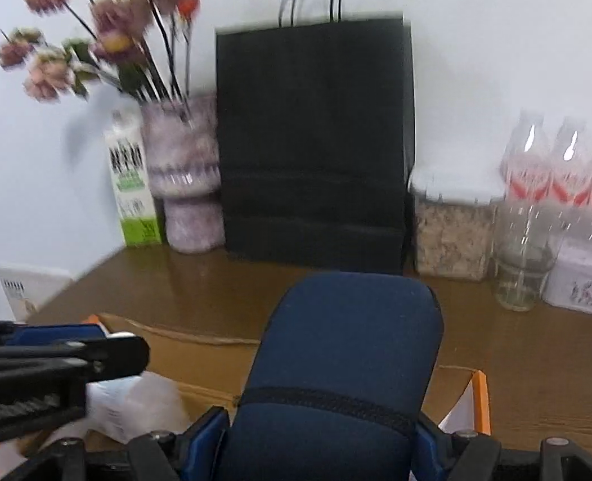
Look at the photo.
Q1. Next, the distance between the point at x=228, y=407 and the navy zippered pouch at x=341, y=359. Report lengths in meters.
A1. approximately 0.244 m

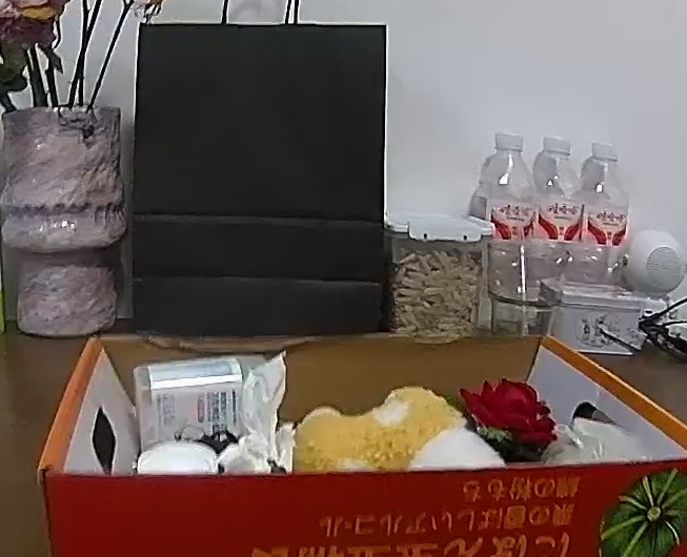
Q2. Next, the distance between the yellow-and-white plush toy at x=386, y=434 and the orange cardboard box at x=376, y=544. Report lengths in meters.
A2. approximately 0.093 m

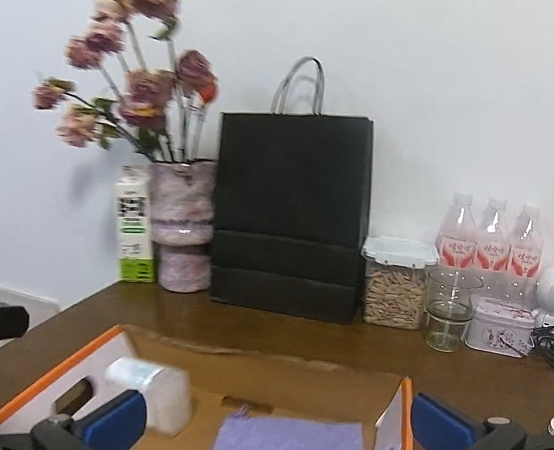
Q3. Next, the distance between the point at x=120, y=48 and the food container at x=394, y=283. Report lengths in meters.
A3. approximately 0.573 m

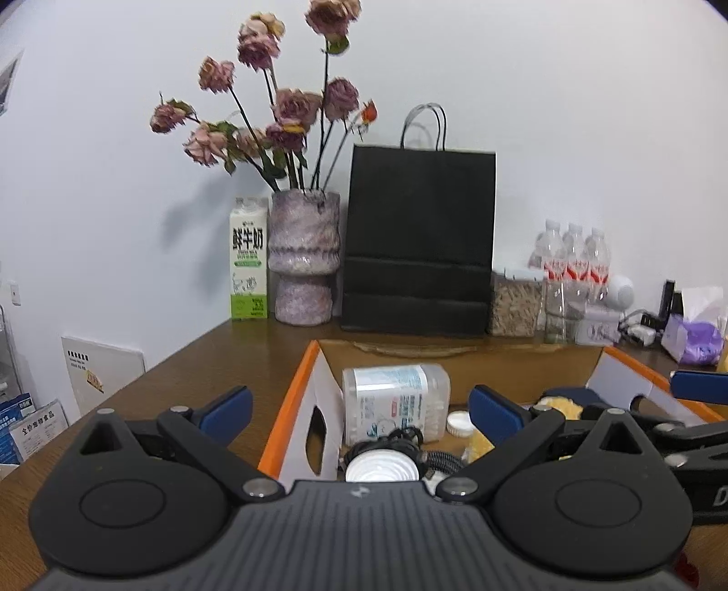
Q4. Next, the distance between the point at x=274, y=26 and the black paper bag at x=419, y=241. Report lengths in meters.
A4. approximately 0.456 m

